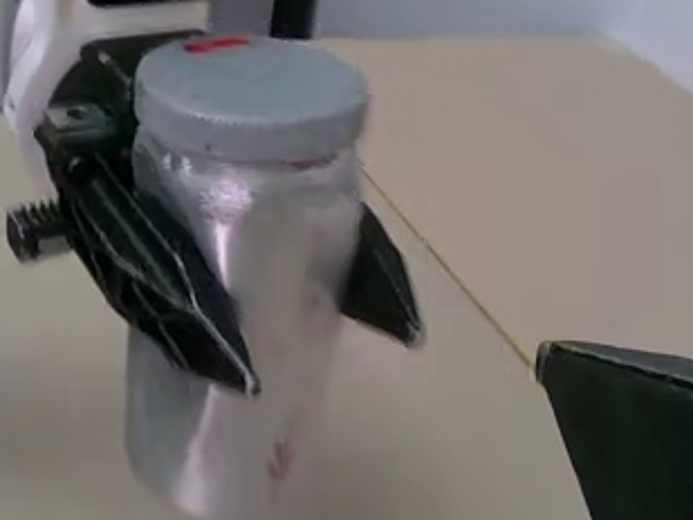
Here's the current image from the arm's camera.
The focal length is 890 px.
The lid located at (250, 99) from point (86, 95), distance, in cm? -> 6.5 centimetres
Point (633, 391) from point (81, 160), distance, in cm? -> 15.9 centimetres
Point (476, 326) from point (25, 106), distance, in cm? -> 30.9 centimetres
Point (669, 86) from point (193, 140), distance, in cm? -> 79.1 centimetres
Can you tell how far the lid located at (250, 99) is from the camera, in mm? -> 187 millimetres
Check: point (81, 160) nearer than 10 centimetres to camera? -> no
